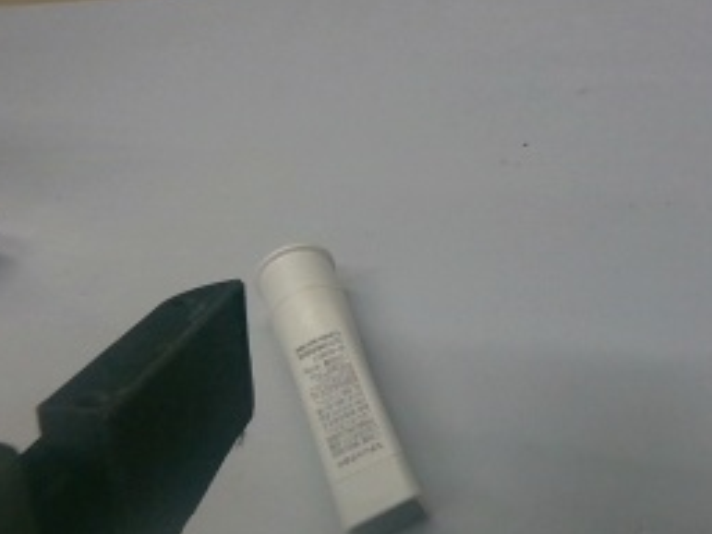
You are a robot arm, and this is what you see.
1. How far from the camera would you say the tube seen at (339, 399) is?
16.0 centimetres
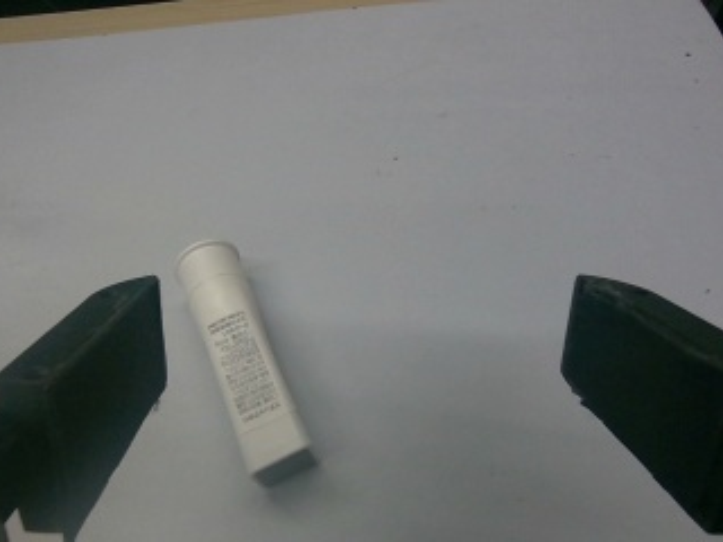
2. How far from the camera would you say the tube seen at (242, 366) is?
15.4 centimetres
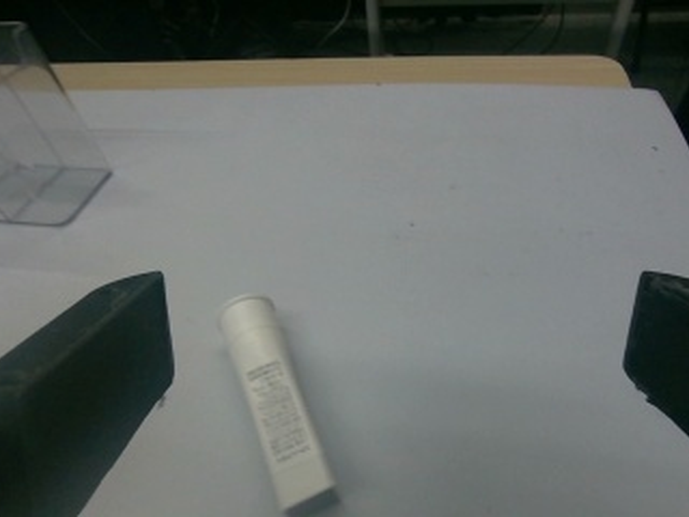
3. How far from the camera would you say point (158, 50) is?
150.5 centimetres
